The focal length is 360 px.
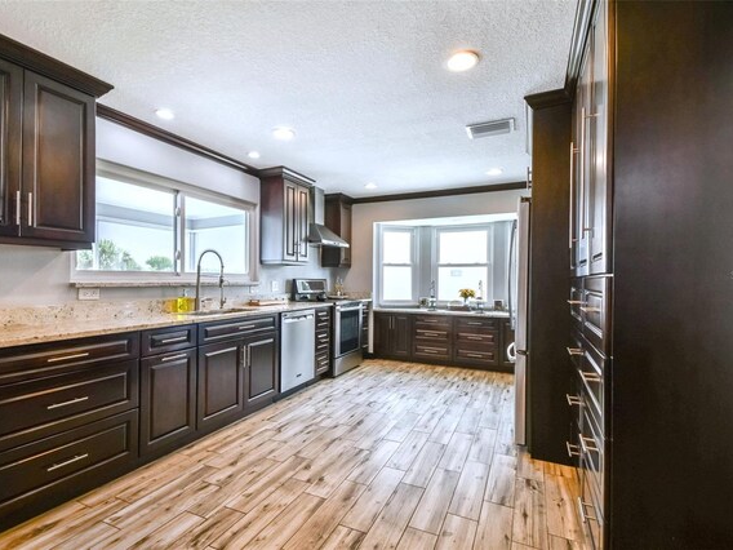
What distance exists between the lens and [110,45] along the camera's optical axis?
1.94 metres

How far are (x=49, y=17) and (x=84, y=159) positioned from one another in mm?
787

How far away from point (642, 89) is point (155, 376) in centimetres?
288

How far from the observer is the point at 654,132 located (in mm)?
1200

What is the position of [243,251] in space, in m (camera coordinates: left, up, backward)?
(1.41, 0.27, -4.12)

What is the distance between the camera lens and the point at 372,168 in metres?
4.19

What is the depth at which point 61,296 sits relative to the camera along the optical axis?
2425 millimetres

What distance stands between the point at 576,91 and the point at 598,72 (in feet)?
2.66

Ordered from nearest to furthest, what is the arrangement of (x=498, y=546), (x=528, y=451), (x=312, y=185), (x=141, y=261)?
(x=498, y=546), (x=528, y=451), (x=141, y=261), (x=312, y=185)

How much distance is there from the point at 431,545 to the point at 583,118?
213cm

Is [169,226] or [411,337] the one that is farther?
[411,337]

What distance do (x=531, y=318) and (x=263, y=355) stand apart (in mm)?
2285

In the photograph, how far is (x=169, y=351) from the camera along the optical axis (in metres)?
2.46

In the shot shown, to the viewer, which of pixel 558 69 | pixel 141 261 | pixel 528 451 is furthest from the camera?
pixel 141 261

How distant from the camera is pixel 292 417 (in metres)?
3.18

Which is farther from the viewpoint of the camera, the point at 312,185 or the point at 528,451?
the point at 312,185

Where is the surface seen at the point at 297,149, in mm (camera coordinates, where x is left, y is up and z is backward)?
(680, 1234, -3543)

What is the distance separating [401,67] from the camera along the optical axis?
2.15 m

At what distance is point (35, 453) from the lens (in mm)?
1789

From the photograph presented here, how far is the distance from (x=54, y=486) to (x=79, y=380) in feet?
1.74

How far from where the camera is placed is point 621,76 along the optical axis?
4.06 feet

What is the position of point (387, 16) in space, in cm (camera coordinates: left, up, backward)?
(-10, 123, -172)

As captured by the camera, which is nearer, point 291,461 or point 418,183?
point 291,461
